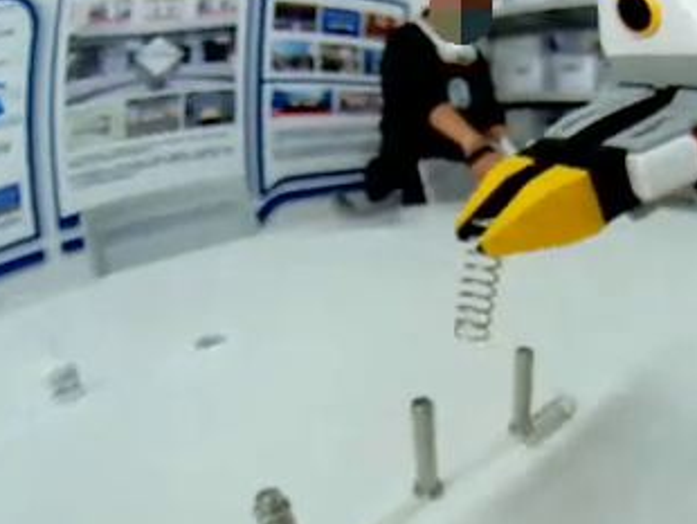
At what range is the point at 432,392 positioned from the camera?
34.7 centimetres

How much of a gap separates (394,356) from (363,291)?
0.21m

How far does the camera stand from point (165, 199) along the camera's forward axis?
3.457 ft

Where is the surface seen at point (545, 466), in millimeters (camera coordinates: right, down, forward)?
(111, 119, 241)

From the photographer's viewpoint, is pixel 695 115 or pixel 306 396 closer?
pixel 695 115

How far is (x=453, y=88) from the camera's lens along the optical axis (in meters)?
1.47

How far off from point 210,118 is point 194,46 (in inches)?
14.30

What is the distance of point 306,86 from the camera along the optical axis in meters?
2.41

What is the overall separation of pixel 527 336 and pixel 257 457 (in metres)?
0.28

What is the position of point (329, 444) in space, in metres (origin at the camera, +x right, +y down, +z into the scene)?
(-0.016, 0.116, 0.296)

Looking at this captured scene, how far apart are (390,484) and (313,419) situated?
9.3 cm

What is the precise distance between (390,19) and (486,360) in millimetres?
2696

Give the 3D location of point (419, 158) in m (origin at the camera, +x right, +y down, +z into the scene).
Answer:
(0.217, -0.340, 1.534)

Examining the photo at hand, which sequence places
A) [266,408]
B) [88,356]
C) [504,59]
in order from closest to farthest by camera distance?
[266,408], [88,356], [504,59]

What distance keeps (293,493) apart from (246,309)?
368mm

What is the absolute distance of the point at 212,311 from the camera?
0.60 meters

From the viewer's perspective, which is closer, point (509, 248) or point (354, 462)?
point (509, 248)

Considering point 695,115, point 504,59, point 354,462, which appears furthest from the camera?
point 504,59

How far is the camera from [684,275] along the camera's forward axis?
0.59 meters

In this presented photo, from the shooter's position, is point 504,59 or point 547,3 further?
point 504,59

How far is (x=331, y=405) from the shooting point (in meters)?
0.34

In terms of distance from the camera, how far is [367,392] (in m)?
0.36

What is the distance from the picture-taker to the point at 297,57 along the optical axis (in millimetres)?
2339
